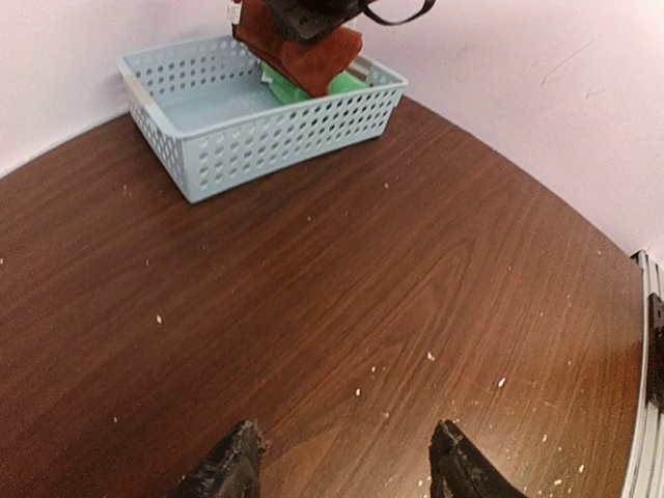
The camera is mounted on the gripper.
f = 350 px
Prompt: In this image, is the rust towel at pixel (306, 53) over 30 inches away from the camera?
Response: No.

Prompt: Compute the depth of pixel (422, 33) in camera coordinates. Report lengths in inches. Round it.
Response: 20 inches.

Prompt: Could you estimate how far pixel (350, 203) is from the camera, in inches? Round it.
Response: 14 inches.

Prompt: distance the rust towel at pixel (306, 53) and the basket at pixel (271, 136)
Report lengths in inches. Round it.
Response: 4 inches.

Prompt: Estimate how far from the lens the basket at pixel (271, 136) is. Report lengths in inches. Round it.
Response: 12 inches.

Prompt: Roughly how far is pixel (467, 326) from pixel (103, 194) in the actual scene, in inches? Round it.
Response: 14 inches.

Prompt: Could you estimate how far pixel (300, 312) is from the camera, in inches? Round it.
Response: 10 inches.

